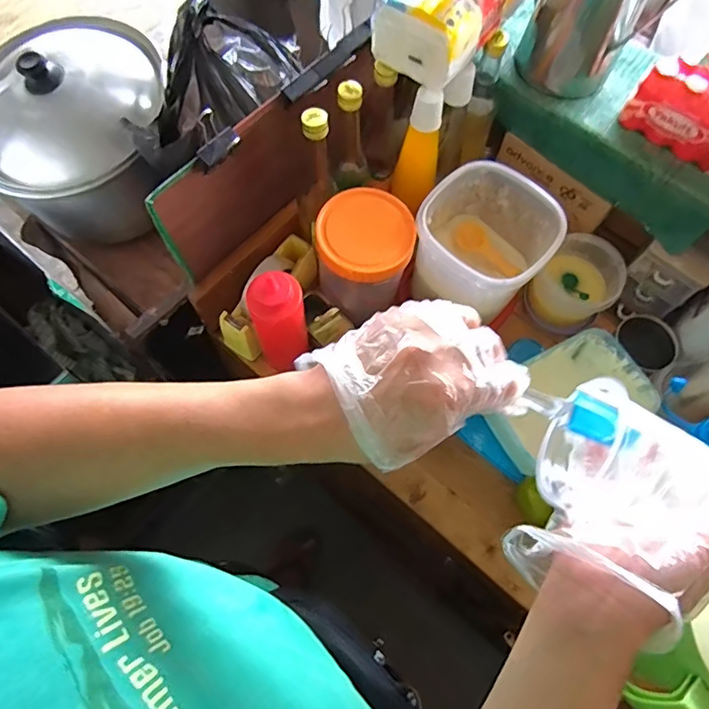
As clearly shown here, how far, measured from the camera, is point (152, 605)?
32.4 cm

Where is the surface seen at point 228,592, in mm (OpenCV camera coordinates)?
(-99, 187, 396)

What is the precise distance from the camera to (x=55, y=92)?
29.34 inches

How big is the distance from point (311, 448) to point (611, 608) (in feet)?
0.652

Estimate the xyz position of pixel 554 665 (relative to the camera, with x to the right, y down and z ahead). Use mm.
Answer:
(119, 185, 299)

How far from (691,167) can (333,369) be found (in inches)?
23.60

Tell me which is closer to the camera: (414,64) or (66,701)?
(66,701)

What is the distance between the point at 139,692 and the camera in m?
0.271

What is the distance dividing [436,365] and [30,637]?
0.239 meters

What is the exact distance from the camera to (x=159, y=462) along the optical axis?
0.312m

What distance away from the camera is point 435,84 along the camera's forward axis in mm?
573

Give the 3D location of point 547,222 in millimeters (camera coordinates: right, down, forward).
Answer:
(252, -172, 659)

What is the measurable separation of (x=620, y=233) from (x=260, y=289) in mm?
624

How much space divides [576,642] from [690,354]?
0.535 m

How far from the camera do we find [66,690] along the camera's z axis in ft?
0.762

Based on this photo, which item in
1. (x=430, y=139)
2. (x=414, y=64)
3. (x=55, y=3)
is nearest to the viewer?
(x=414, y=64)

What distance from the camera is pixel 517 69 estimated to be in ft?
2.295

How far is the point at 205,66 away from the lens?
0.691m

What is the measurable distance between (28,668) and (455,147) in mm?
726

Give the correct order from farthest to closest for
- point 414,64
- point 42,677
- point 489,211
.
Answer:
point 489,211 → point 414,64 → point 42,677

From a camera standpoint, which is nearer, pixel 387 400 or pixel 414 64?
pixel 387 400

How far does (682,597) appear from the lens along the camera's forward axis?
282mm
